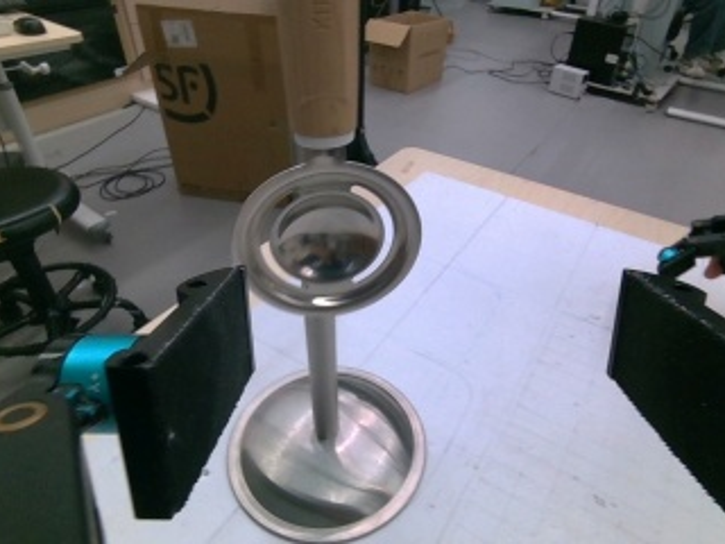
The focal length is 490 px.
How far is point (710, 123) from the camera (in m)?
2.753
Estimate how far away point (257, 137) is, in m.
1.656
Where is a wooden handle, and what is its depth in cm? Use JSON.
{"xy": [334, 96], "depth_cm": 14.9}
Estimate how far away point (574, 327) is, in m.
0.489
